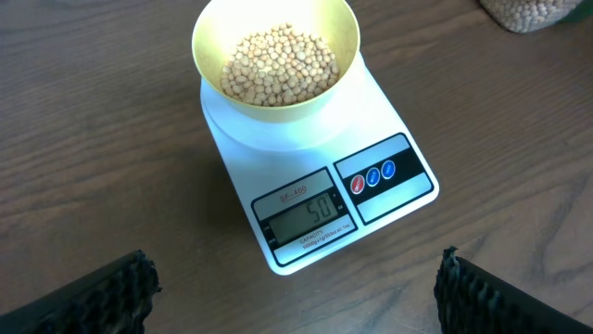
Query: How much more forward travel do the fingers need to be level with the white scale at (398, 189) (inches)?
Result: ~5.5in
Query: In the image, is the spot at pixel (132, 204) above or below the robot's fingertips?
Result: above
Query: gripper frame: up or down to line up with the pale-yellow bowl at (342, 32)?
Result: up
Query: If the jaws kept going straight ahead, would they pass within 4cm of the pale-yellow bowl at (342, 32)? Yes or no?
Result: no
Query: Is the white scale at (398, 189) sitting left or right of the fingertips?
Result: right
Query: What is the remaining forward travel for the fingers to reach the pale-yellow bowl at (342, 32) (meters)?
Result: ~0.184m
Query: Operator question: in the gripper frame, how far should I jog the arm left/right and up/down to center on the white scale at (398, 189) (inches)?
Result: 3.2in to the right; 2.0in down
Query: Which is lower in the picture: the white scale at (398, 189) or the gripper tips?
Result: the gripper tips
